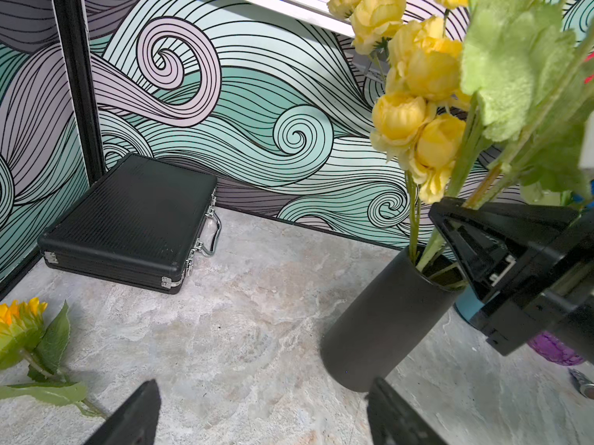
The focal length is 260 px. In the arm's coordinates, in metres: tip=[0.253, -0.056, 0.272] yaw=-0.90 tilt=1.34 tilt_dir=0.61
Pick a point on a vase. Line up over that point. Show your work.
Vase: pixel (401, 304)
Where the gripper would land: below the picture
Error right in the picture ≈ 0.190 m
Error up in the picture ≈ 0.144 m
Picture right, in the arm's axes = (cos(yaw), sin(yaw)) = (cos(-0.90), sin(-0.90)) = (0.622, -0.783)
Picture up, in the arm's axes = (-sin(yaw), cos(yaw)) = (0.783, 0.622)
Move = error right · picture right + error up · picture up = 0.190 · (0.622, -0.783) + 0.144 · (0.783, 0.622) = (0.231, -0.059) m
Goal = tip + move = (0.253, -0.056) + (0.231, -0.059) = (0.484, -0.115) m
Length of the move = √(0.231² + (-0.059)²) = 0.238 m
Lined up already (within 0.02 m)? 0.238 ≥ 0.02, so no
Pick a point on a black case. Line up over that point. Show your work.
Black case: pixel (124, 237)
Where the gripper would land: below the picture
Error right in the picture ≈ -0.175 m
Error up in the picture ≈ 0.278 m
Picture right, in the arm's axes = (cos(yaw), sin(yaw)) = (cos(-0.90), sin(-0.90)) = (0.622, -0.783)
Picture up, in the arm's axes = (-sin(yaw), cos(yaw)) = (0.783, 0.622)
Move = error right · picture right + error up · picture up = -0.175 · (0.622, -0.783) + 0.278 · (0.783, 0.622) = (0.109, 0.310) m
Goal = tip + move = (0.253, -0.056) + (0.109, 0.310) = (0.362, 0.254) m
Length of the move = √(0.109² + 0.310²) = 0.329 m
Lined up already (within 0.02 m)? 0.329 ≥ 0.02, so no
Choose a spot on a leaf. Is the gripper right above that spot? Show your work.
Leaf: pixel (56, 393)
Where the gripper would land: below the picture
Error right in the picture ≈ -0.170 m
Error up in the picture ≈ 0.075 m
Picture right, in the arm's axes = (cos(yaw), sin(yaw)) = (cos(-0.90), sin(-0.90)) = (0.622, -0.783)
Picture up, in the arm's axes = (-sin(yaw), cos(yaw)) = (0.783, 0.622)
Move = error right · picture right + error up · picture up = -0.170 · (0.622, -0.783) + 0.075 · (0.783, 0.622) = (-0.047, 0.180) m
Goal = tip + move = (0.253, -0.056) + (-0.047, 0.180) = (0.206, 0.124) m
Length of the move = √((-0.047)² + 0.180²) = 0.186 m
Lined up (within 0.02 m)? 0.186 ≥ 0.02, so no
